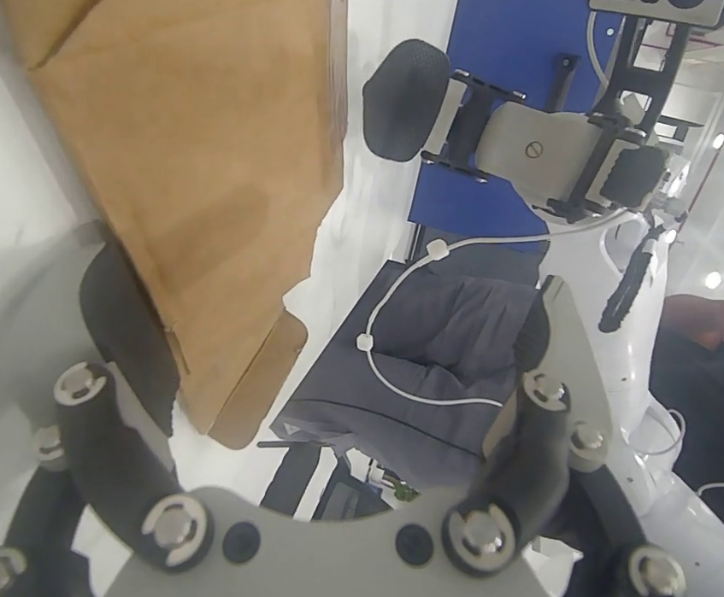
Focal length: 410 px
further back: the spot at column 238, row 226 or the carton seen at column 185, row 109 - the spot at column 238, row 226
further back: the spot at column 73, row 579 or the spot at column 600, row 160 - the spot at column 600, row 160
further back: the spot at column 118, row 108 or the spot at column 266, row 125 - the spot at column 266, row 125
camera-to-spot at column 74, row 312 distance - 8.1 centimetres
